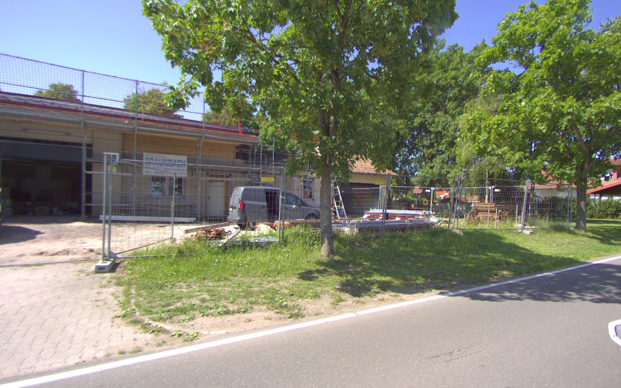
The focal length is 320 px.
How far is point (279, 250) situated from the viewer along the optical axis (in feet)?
23.5

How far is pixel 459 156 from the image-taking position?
26.9 metres

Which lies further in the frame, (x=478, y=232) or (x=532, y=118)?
(x=532, y=118)

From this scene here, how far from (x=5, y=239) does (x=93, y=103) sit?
24.0 ft

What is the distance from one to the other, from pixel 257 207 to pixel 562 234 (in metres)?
12.2

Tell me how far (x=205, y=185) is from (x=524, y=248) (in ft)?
53.7

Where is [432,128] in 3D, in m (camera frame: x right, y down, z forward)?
(11.40, -5.88, 30.03)

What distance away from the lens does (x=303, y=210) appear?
14508mm

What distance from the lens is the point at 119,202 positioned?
15777 millimetres

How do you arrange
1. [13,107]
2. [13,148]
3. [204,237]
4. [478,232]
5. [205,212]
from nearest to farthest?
[204,237], [478,232], [13,107], [13,148], [205,212]

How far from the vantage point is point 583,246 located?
1086cm

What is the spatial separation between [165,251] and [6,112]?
486 inches

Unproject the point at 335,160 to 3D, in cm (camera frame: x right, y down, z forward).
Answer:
(54, -69, 689)

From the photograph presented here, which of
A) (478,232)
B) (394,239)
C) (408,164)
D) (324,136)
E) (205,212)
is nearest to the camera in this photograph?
(324,136)

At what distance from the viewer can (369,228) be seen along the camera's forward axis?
1015cm

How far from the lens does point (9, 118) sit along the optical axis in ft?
47.6

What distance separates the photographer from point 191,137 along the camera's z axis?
18.4 meters

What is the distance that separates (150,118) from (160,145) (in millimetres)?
2777

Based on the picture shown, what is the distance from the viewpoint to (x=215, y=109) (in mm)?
6147

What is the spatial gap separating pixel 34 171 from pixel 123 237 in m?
21.7

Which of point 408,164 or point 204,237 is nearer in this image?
point 204,237

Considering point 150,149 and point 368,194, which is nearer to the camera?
point 150,149

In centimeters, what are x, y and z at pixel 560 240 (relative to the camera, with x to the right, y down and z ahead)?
(905, 160, 1151)
